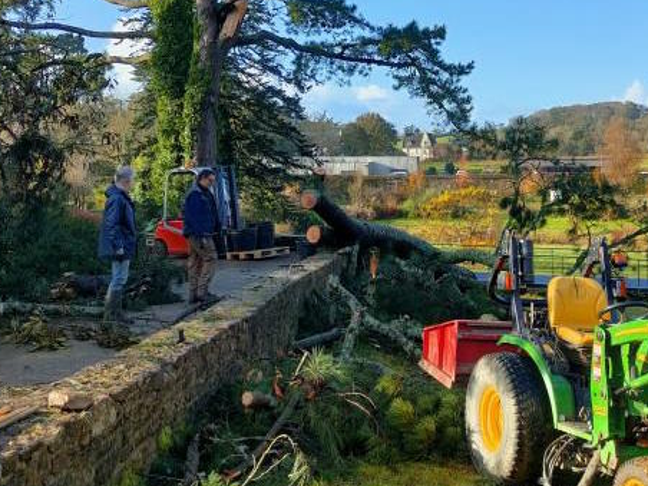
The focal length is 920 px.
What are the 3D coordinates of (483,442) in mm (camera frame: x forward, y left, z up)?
(7388, -1288, -1606)

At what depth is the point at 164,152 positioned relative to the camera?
25.3 metres

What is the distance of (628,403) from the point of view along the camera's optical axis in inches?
227

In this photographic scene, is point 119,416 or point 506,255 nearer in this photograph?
point 119,416

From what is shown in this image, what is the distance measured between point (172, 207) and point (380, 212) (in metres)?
23.6

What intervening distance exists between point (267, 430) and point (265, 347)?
2851mm

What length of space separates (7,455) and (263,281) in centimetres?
795

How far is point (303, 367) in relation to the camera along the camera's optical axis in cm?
824

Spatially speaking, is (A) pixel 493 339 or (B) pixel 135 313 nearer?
(A) pixel 493 339

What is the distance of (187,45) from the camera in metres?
25.6

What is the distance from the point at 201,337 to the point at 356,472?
1.77m

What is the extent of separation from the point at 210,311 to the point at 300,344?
2361 millimetres

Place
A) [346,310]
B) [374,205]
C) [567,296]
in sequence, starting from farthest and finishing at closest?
[374,205], [346,310], [567,296]

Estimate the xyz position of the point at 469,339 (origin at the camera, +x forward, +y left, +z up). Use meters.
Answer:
(8.45, -1.34, -0.89)

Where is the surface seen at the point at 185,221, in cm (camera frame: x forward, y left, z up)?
(1137, 172, 27)

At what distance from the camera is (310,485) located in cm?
623

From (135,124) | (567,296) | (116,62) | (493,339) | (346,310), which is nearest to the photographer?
(567,296)

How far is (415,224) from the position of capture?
4170 cm

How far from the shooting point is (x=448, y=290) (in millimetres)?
15611

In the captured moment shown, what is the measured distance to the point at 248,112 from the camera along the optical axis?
3114 centimetres

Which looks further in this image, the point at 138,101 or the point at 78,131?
the point at 138,101

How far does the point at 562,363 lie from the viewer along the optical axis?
671 centimetres

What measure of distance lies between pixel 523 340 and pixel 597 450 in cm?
134
